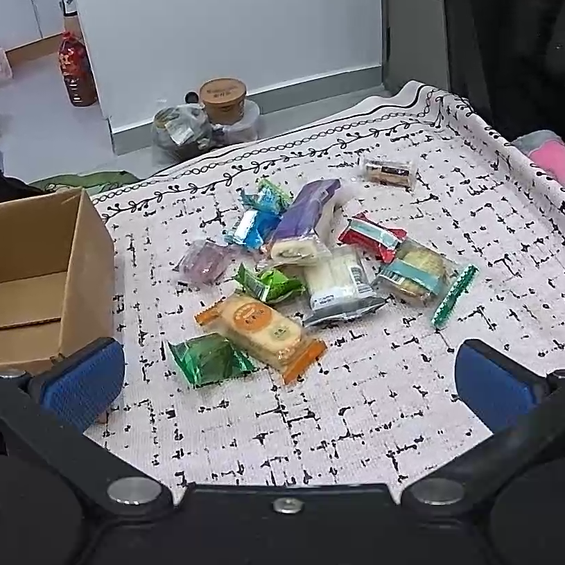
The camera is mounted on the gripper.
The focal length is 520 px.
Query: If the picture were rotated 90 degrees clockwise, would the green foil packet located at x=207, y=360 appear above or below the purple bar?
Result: Above
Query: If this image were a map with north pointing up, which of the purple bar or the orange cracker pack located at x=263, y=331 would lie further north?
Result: The purple bar
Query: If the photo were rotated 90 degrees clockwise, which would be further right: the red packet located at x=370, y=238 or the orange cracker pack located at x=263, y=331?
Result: The red packet
